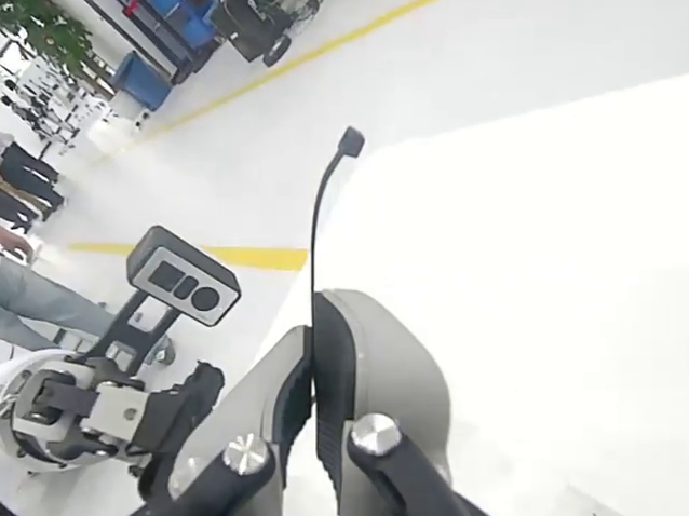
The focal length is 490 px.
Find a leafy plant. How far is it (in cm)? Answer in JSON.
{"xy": [10, 4], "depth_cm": 464.7}
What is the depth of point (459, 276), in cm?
42.9
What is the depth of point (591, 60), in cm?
147.6
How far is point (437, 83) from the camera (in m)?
1.972
